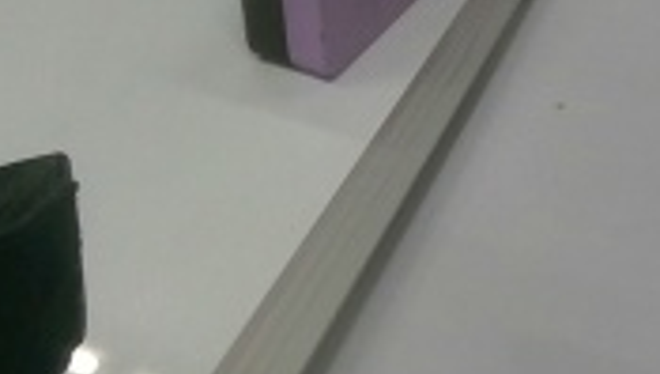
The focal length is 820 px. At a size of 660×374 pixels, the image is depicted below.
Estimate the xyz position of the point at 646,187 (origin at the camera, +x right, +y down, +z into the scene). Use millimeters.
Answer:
(87, 0, 218)

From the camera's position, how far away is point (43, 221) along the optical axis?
0.08 meters

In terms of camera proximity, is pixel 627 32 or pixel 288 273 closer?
pixel 288 273

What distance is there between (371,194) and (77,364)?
7.9cm

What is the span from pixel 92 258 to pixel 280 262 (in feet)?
0.15

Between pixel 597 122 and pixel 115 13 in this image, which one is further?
pixel 115 13

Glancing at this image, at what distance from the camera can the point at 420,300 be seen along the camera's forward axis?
0.642ft

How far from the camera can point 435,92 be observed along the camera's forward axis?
0.779 ft

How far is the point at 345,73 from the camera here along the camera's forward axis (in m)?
0.25

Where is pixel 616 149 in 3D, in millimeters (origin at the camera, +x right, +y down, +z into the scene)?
(83, -11, 230)

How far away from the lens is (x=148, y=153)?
0.742ft

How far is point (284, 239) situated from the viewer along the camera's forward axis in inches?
7.93

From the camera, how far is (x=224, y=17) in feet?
0.89

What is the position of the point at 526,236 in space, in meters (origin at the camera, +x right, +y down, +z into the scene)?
(0.051, 0.012, 0.208)

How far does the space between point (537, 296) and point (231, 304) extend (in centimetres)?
7.2

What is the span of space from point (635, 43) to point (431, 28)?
7.0 centimetres

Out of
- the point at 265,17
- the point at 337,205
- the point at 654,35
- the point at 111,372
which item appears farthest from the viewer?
the point at 654,35

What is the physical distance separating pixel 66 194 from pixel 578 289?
0.14 m

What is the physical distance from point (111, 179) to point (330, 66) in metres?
0.07

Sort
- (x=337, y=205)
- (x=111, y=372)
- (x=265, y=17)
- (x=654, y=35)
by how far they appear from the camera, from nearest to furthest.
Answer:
(x=111, y=372) → (x=337, y=205) → (x=265, y=17) → (x=654, y=35)

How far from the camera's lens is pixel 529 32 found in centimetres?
27.4

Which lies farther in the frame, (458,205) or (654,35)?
(654,35)

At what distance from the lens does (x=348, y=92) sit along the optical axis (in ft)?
0.79
